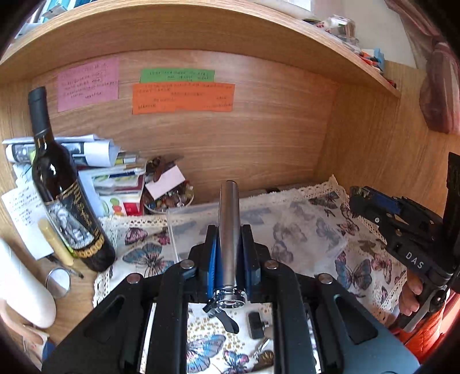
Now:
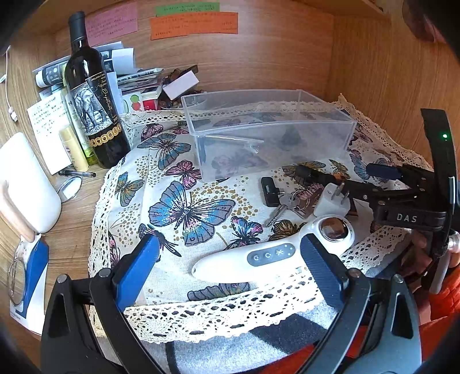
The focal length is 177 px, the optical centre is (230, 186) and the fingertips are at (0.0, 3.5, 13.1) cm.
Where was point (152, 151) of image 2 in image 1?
[139, 269]
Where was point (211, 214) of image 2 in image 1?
[205, 348]
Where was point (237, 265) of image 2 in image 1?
out of view
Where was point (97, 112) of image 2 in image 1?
[76, 231]
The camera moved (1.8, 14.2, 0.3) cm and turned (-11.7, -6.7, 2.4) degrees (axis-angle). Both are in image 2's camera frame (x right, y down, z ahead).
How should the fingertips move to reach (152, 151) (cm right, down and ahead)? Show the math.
In image 1: (139, 269)
Lens distortion: too large to triangulate
Depth by eye ≈ 26.5 cm
Right of the camera ≈ -12.7 cm
Down from the camera ≈ -5.7 cm
Offset = (right, down, depth) - fingertips = (-12.7, -5.7, 26.5) - (0.0, 3.5, 13.1) = (-12.7, -9.2, 13.4) cm
Between the fingers? no
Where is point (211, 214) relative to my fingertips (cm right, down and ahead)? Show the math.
In image 1: (205, 348)
Lens distortion: too large to triangulate
Depth by eye ≈ 19.0 cm
Right of the camera = (x - centre x) × depth / focal length = (211 - 230) × 19.0 / 177 = -2.0 cm
Down from the camera = (y - centre y) × depth / focal length = (214 - 186) × 19.0 / 177 = 3.0 cm
Offset = (right, down, depth) - fingertips = (-2.0, 3.0, 19.0) - (0.0, 3.5, 13.1) = (-2.0, -0.5, 5.9) cm
Between the fingers? no
